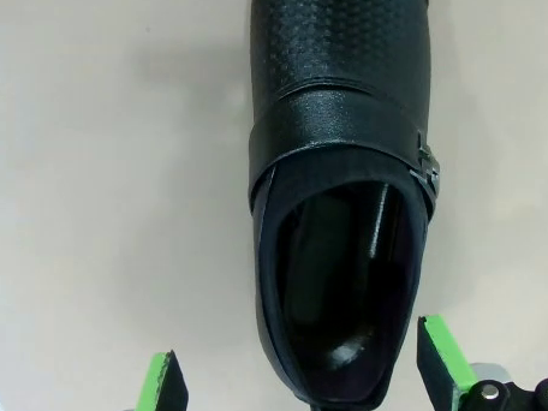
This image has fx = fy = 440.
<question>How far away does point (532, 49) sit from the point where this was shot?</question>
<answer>22.5 cm</answer>
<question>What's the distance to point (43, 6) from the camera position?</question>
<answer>20.2 cm</answer>
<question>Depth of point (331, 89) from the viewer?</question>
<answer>15.0 cm</answer>
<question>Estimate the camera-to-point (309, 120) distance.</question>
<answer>14.7 cm</answer>
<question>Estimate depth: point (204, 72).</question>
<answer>22.2 cm</answer>
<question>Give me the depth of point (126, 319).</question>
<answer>26.7 cm</answer>
